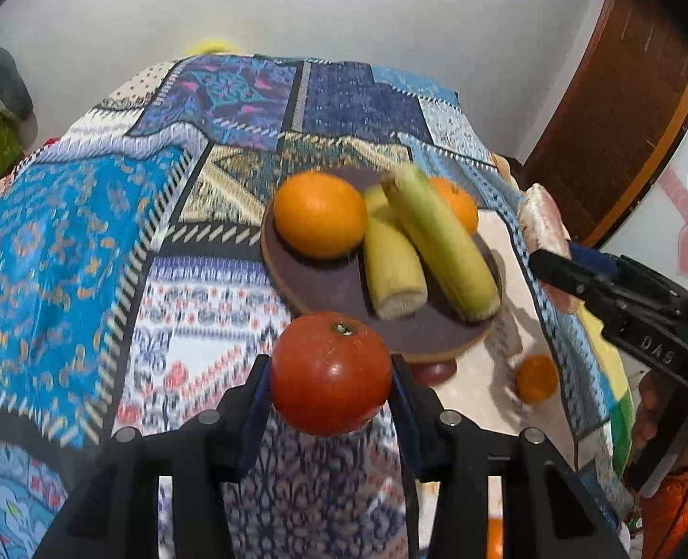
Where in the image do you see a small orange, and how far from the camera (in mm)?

(536, 378), 171 millimeters

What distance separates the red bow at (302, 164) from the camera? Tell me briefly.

I'd need a view that shows the red bow, and this one doesn't.

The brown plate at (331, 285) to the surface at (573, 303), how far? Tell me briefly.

Looks like 157 millimeters.

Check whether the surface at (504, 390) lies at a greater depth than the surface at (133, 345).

yes

